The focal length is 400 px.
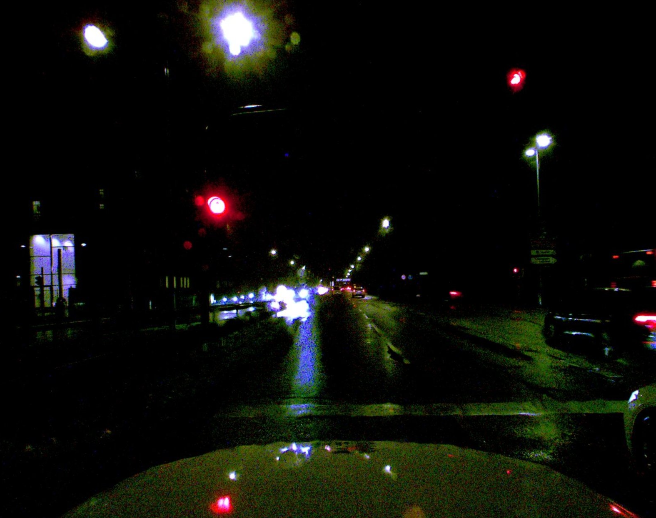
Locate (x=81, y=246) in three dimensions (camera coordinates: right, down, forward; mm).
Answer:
(-25950, -1235, 43399)

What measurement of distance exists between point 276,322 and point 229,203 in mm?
7438

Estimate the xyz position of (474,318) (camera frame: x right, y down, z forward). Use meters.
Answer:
(6.65, 2.66, 18.02)

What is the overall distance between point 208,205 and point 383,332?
23.8ft

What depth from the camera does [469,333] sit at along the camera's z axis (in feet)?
42.2

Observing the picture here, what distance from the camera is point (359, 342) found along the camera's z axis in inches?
447

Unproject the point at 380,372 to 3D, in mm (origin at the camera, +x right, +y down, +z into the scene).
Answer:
(950, 2029, 7171)

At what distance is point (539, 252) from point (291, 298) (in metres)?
30.8

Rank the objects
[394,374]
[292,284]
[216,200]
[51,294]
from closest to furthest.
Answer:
[394,374]
[216,200]
[51,294]
[292,284]

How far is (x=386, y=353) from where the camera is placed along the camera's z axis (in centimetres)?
937

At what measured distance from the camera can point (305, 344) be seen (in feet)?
36.3

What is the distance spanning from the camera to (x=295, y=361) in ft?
28.4

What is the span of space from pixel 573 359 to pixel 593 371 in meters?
1.00

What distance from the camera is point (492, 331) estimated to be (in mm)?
13080

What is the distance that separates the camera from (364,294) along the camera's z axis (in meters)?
61.2

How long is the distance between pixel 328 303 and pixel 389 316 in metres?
22.1

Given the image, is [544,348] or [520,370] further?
[544,348]

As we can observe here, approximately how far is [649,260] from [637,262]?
2.52 feet

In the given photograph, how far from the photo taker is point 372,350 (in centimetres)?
987

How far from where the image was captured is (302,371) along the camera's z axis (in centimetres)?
745

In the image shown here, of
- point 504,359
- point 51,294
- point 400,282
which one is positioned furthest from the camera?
point 400,282

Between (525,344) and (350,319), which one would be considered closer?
(525,344)

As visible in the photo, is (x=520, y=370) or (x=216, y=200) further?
(x=216, y=200)
